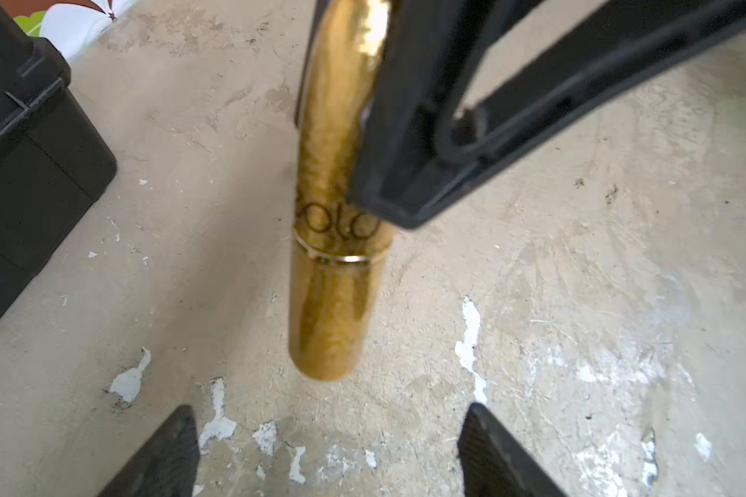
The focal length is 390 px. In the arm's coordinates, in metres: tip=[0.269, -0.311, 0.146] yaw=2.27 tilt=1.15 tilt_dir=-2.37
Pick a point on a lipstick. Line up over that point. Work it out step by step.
Lipstick: at (333, 299)
Spot straight below the gripper: (377, 486)
Gap right in the image ≈ 0.006 m, after correcting for the viewing angle (in raw pixels, the point is left of the landing spot)
Gap up in the image ≈ 0.013 m
Image right, in the arm's axes = (cos(yaw), sin(yaw)) = (cos(2.27), sin(2.27)) = (-0.644, 0.765)
Image up, in the arm's axes = (-sin(yaw), cos(yaw)) = (-0.765, -0.644)
Move = gap right × image right + gap up × image up = 0.006 × (-0.644, 0.765) + 0.013 × (-0.765, -0.644) = (-0.014, -0.004) m
New position = tip + move = (0.269, -0.311) + (-0.014, -0.004) = (0.255, -0.315) m
Distance to move = √((-0.014)² + (-0.004)²) = 0.015 m
Lined up to begin with (within 0.02 m)? 0.015 < 0.02, so yes
